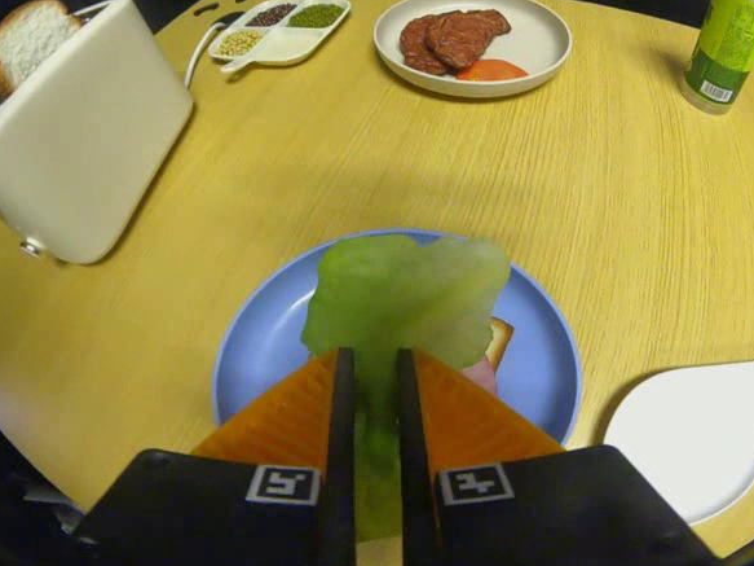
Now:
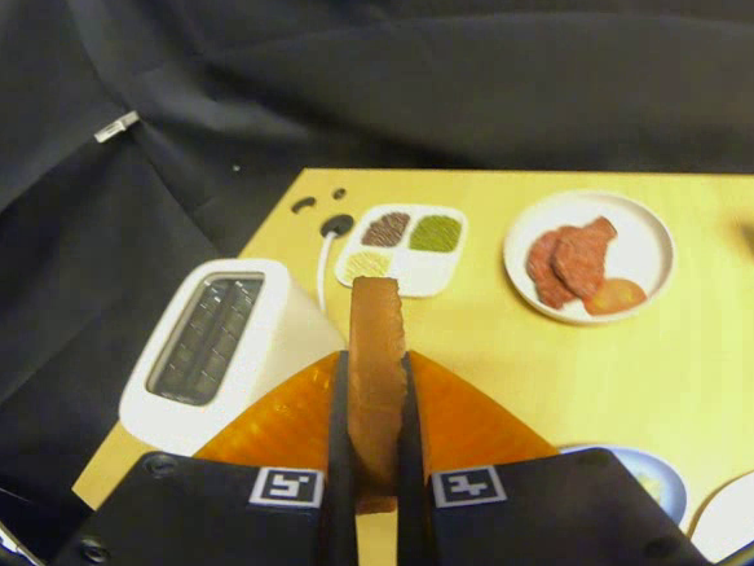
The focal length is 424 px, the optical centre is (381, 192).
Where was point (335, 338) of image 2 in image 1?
[175, 87]
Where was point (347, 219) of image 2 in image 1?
[239, 13]
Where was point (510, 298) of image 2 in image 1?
[374, 66]
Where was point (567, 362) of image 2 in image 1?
[426, 135]
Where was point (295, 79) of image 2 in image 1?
out of view
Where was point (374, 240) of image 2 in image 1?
[255, 23]
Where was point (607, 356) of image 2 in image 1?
[476, 133]
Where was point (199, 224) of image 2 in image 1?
hidden
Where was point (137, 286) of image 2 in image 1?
hidden
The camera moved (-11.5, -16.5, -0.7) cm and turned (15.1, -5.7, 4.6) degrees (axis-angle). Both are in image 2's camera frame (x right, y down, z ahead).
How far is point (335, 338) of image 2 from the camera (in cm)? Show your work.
In image 1: (175, 87)
Lens distortion: too large to triangulate
Depth by eye ≈ 39.4 cm
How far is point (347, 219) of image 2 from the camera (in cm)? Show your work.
In image 1: (239, 13)
Lens distortion: too large to triangulate
Depth by eye ≈ 63.0 cm
